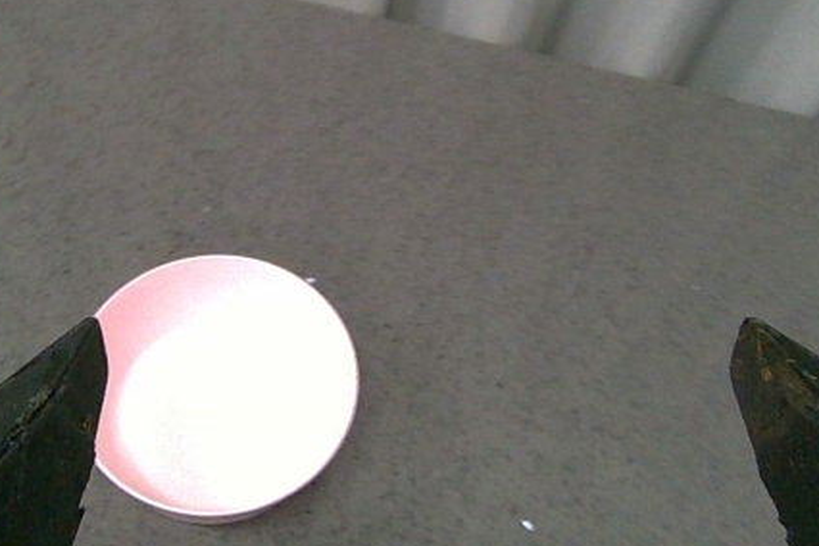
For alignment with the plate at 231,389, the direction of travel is left.
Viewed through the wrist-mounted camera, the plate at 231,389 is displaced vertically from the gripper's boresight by 21.0 cm down.
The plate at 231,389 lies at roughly 37.2 cm from the camera.
